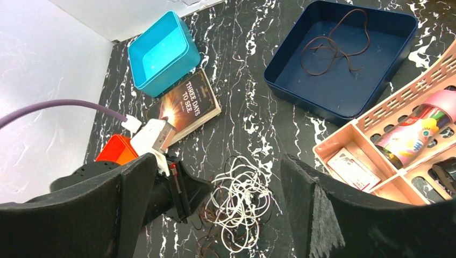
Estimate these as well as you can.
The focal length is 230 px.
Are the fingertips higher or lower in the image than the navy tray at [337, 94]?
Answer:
Lower
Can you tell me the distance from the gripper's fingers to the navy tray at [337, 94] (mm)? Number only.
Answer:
344
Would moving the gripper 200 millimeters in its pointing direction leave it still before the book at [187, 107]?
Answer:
Yes
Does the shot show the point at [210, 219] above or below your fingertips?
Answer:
Below
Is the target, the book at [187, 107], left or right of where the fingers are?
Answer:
left
